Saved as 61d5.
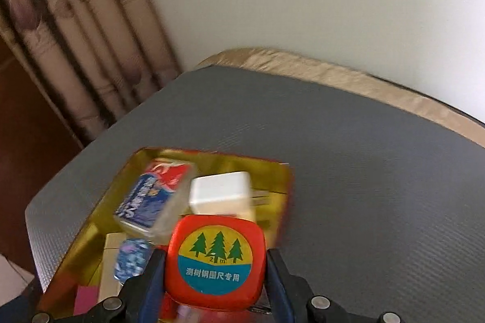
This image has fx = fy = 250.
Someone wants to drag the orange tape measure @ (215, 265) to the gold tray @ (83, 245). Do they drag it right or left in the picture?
left
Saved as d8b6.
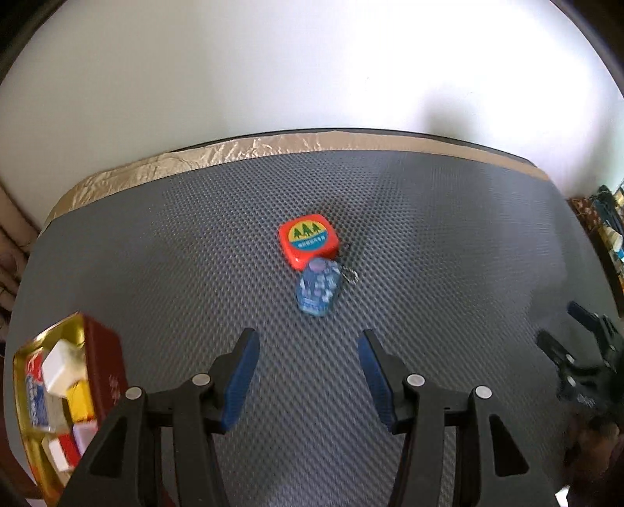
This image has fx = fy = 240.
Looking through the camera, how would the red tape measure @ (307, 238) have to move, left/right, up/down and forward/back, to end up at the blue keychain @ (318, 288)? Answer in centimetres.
right 0.8, down 4.0 and back 2.4
